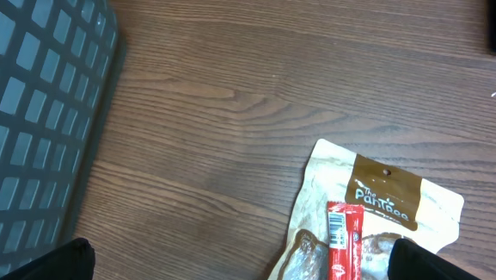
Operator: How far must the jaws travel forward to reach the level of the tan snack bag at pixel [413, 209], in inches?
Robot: About 5.9 inches.
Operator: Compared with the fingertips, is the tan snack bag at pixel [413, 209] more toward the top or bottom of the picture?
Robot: The tan snack bag at pixel [413, 209] is nearer the top of the picture than the fingertips.
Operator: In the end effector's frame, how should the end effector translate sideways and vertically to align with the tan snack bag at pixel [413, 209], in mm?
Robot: Shift 171 millimeters right and 94 millimeters down.
